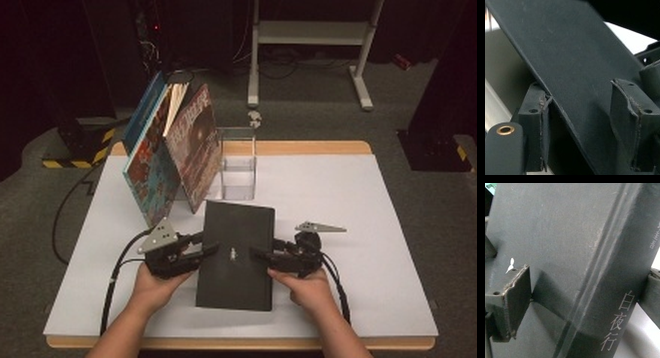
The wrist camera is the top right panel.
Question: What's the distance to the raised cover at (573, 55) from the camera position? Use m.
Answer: The depth is 0.164 metres.

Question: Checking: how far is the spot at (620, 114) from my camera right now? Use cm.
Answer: Close to 9.4 centimetres.

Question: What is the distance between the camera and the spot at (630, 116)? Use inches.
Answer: Roughly 3.3 inches.

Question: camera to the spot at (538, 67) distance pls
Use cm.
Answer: Depth: 11.2 centimetres.

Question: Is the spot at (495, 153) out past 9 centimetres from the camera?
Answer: Nope

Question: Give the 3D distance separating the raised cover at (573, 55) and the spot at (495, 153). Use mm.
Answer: Around 116 millimetres, point to point.

